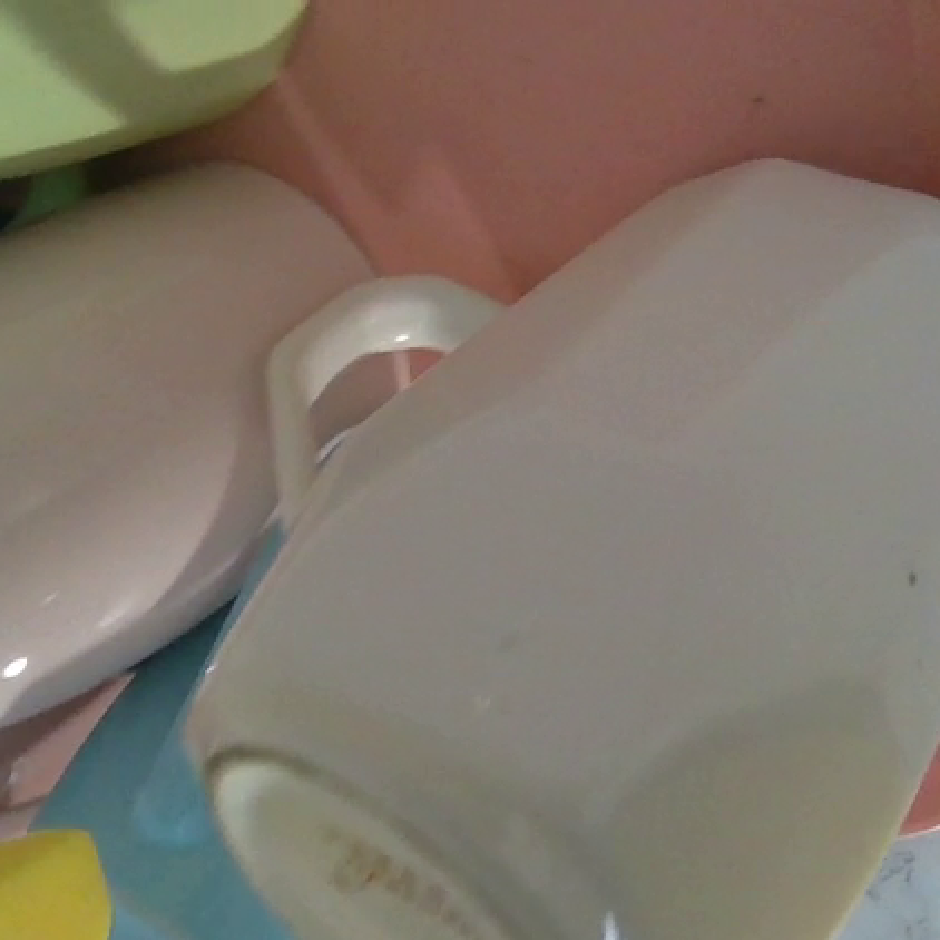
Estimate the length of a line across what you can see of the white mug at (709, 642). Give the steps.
Actual size ≈ 6.5 cm
Endpoints: (352, 439), (925, 765)
Size in the image = √((925 - 352)² + (765 - 439)²) = 659 px
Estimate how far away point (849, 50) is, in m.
0.127
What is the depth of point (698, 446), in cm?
8.3
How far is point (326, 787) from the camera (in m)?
0.072
